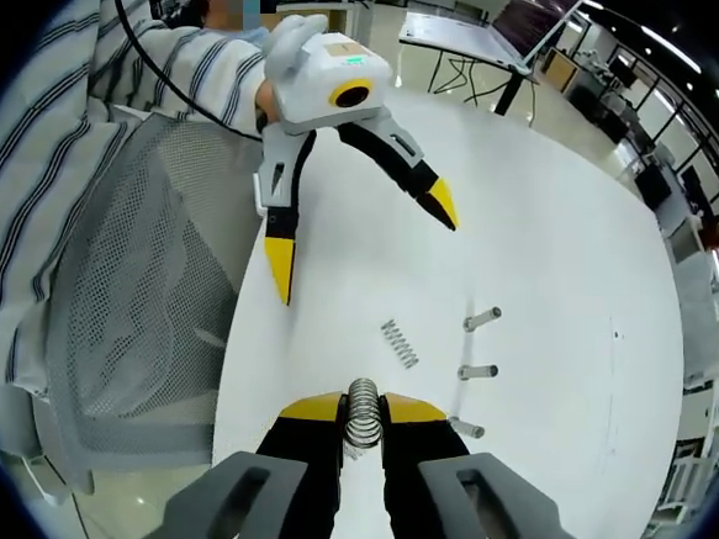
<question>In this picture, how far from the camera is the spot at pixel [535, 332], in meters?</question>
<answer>~0.272 m.</answer>
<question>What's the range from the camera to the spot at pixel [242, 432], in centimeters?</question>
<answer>~20.7 cm.</answer>
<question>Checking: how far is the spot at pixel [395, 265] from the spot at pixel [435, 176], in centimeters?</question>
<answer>~11.4 cm.</answer>
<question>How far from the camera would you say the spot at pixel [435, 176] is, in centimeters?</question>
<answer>~21.1 cm.</answer>
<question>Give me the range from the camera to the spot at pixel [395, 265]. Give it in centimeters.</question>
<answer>~29.2 cm.</answer>
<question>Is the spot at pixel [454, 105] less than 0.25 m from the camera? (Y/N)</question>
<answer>N.</answer>
